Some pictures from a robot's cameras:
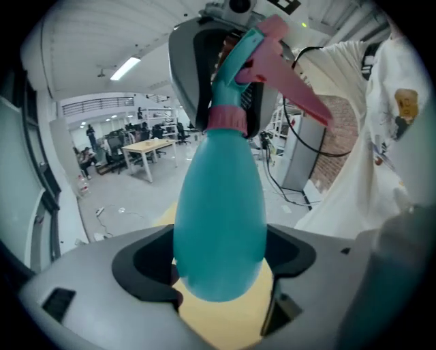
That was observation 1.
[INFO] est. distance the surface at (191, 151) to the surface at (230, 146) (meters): 4.10
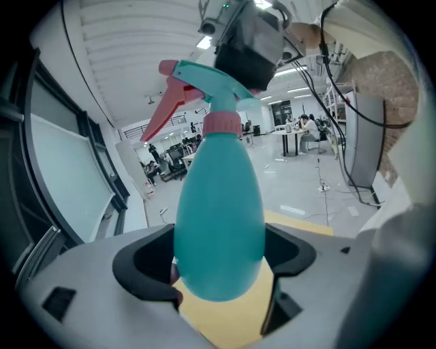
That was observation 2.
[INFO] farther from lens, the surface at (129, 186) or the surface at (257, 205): surface at (129, 186)
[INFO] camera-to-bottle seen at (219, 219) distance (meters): 0.07
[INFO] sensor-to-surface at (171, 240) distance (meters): 0.08
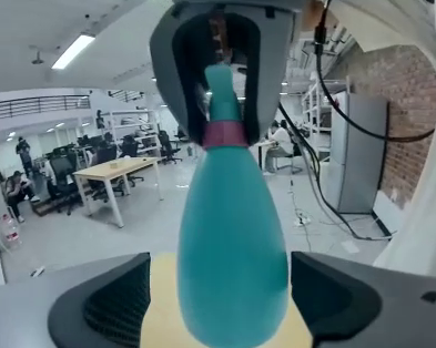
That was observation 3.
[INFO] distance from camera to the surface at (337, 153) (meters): 1.96
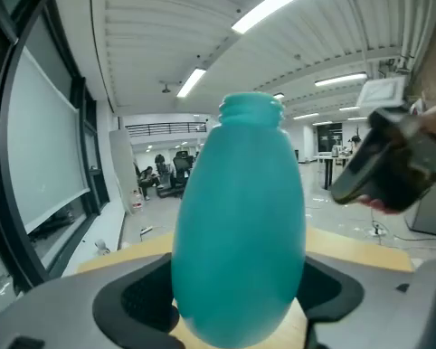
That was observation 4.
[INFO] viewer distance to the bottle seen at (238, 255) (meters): 0.05
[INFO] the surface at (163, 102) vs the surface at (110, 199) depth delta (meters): 1.25
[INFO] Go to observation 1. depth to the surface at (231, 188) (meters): 0.07
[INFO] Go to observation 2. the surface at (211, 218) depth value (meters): 0.07
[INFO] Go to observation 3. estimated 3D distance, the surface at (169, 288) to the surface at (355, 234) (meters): 2.12
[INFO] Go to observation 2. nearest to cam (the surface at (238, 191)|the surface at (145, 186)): surface at (238, 191)
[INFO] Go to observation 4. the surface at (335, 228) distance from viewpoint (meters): 1.27
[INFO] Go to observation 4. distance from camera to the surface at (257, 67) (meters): 2.54
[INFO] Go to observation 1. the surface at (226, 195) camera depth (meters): 0.07
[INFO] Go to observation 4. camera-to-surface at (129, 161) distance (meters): 2.72
